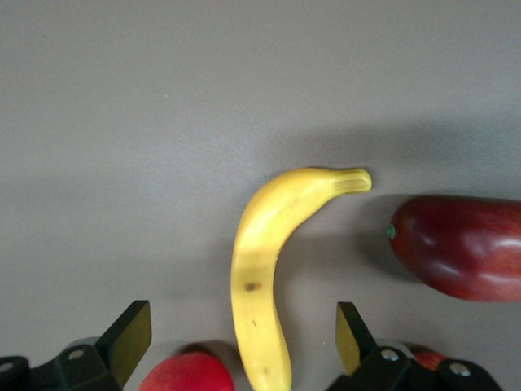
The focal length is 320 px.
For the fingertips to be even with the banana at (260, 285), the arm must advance 6 cm.
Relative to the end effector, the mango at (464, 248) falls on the right.
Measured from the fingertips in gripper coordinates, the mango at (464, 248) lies 12 cm to the right, 3 cm up and 1 cm forward.
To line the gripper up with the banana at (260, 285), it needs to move 1 cm to the right.
